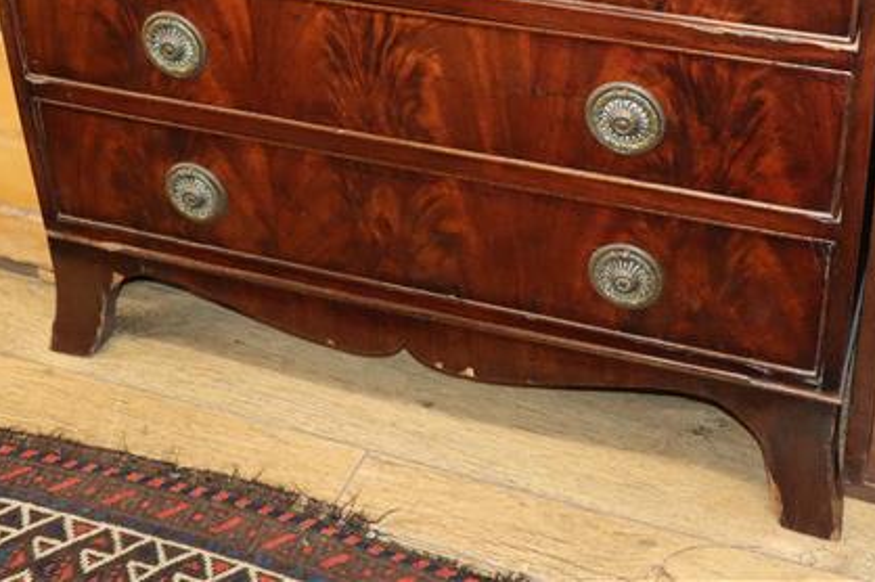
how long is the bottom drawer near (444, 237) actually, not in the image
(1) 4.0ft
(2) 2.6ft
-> (2)
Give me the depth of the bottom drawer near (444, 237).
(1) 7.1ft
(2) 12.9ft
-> (1)
